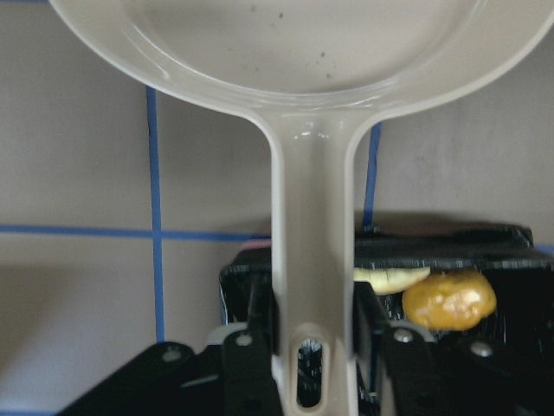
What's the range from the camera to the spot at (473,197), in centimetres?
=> About 44.8 centimetres.
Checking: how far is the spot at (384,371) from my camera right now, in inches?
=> It's roughly 3.9 inches from the lens.
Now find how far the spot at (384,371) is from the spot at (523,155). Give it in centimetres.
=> ~42.4 centimetres
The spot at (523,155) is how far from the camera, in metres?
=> The depth is 0.439 metres.
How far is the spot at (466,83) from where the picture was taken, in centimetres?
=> It's roughly 15.1 centimetres from the lens.
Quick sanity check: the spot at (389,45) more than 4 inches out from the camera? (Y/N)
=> Y
